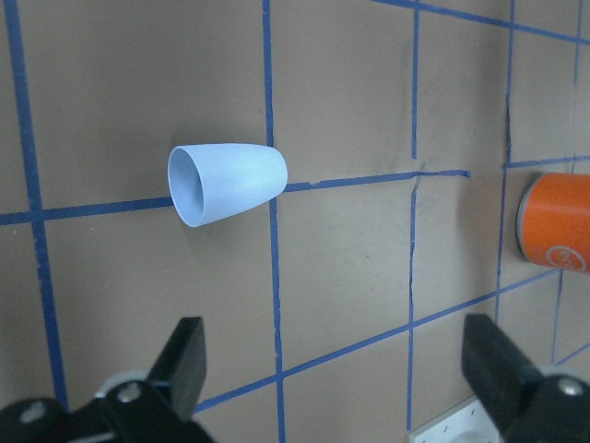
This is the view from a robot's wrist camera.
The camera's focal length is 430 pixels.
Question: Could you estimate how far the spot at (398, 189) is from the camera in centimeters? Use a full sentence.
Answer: The spot at (398, 189) lies at roughly 62.8 centimeters from the camera.

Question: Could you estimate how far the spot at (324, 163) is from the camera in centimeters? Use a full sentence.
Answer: The spot at (324, 163) lies at roughly 54.7 centimeters from the camera.

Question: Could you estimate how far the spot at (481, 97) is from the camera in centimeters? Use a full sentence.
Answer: The spot at (481, 97) lies at roughly 70.6 centimeters from the camera.

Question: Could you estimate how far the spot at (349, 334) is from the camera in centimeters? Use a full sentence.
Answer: The spot at (349, 334) lies at roughly 61.3 centimeters from the camera.

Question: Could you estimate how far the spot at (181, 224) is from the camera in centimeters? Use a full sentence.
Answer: The spot at (181, 224) lies at roughly 45.4 centimeters from the camera.

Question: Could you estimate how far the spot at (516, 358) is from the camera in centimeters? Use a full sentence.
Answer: The spot at (516, 358) lies at roughly 11.3 centimeters from the camera.

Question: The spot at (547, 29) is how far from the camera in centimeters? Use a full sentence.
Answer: Looking through the camera, the spot at (547, 29) is about 78.5 centimeters away.

